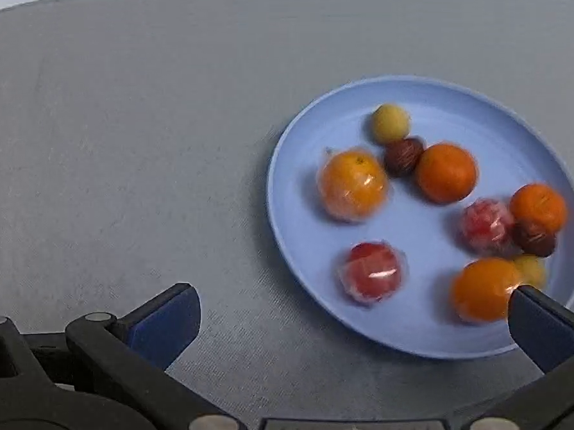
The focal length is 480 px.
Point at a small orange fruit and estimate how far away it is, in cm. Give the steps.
Location: (447, 172)
Edge pixels: (419, 160), (473, 187)
Span in pixels = √((473 − 419)² + (187 − 160)²) = 60 px
True span ≈ 3.8 cm
Distance from the camera = focal length × true span / span in pixels = 480 × 3.8 / 60 = 30.4 cm
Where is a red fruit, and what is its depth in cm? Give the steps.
Location: (372, 270)
Edge pixels: (349, 295), (394, 250)
Span in pixels = √((394 − 349)² + (295 − 250)²) = 64 px
True span ≈ 3.3 cm
Distance from the camera = focal length × true span / span in pixels = 480 × 3.3 / 64 = 24.8 cm
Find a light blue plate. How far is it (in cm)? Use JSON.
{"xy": [419, 322], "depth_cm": 24.9}
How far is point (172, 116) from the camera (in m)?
0.314
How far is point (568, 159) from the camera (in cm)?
35.5
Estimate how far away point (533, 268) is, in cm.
25.7
